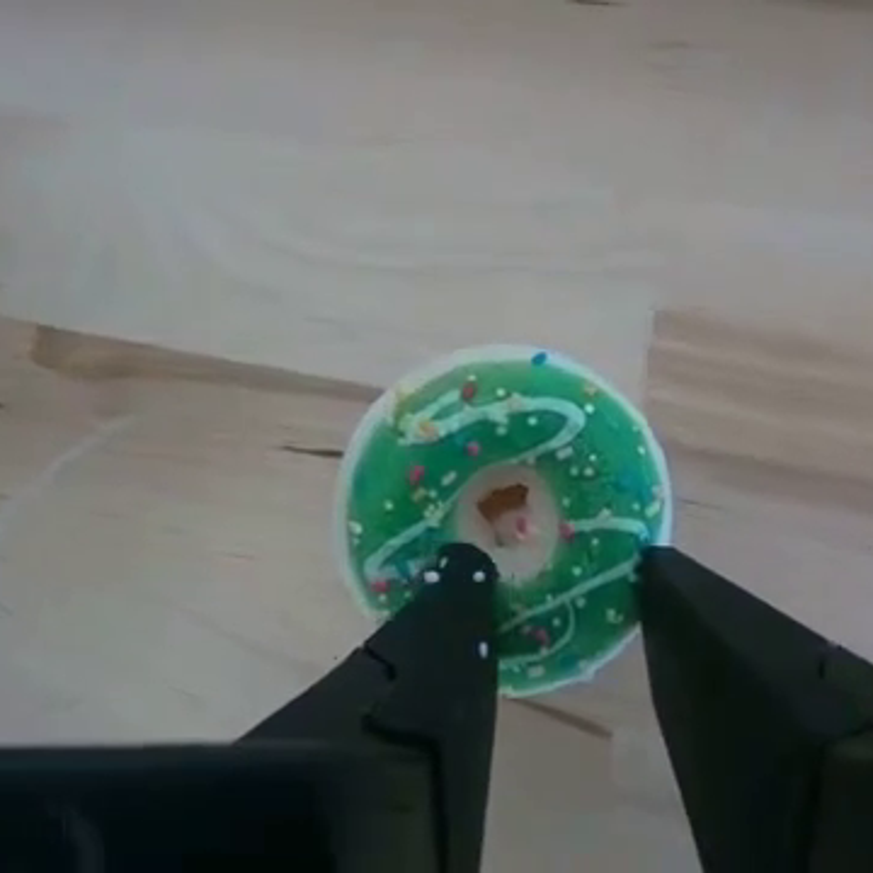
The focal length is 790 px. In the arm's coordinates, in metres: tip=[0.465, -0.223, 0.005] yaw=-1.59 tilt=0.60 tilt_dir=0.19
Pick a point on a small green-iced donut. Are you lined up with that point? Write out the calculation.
Small green-iced donut: at (505, 495)
Where the gripper would land if lowered vertically: (570, 576)
Error right in the picture ≈ -0.008 m
Error up in the picture ≈ 0.011 m
Picture right, in the arm's axes = (cos(yaw), sin(yaw)) = (cos(-1.59), sin(-1.59)) = (-0.019, -1.000)
Picture up, in the arm's axes = (-sin(yaw), cos(yaw)) = (1.000, -0.019)
Move = error right · picture right + error up · picture up = -0.008 · (-0.019, -1.000) + 0.011 · (1.000, -0.019) = (0.011, 0.008) m
Target = tip + move = (0.465, -0.223) + (0.011, 0.008) = (0.476, -0.215) m
Length of the move = √(0.011² + 0.008²) = 0.014 m
Lined up (within 0.02 m)? 0.014 < 0.02, so yes
